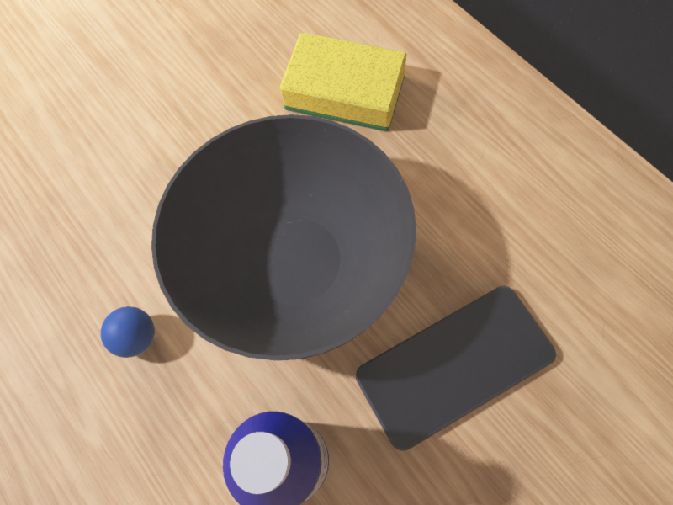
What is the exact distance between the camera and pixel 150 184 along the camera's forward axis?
495 millimetres

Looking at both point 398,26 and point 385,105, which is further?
point 398,26

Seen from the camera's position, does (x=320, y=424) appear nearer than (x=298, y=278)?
Yes

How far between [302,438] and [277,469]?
0.118 feet

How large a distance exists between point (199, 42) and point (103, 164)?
0.159 metres

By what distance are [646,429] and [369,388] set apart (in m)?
0.206

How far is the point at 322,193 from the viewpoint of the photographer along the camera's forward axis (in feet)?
1.533

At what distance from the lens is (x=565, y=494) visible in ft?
1.278

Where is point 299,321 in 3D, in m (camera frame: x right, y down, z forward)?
(-0.030, 0.055, 0.434)

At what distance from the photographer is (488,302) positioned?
43.3 cm

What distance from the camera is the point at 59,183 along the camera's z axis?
49.9 cm

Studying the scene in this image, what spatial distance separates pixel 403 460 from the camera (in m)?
0.402

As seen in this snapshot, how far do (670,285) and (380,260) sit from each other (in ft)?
0.774

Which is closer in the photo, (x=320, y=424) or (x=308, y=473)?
(x=308, y=473)

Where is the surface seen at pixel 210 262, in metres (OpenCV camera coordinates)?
(-0.103, 0.008, 0.445)

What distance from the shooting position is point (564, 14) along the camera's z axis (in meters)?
1.554

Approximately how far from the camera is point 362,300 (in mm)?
423
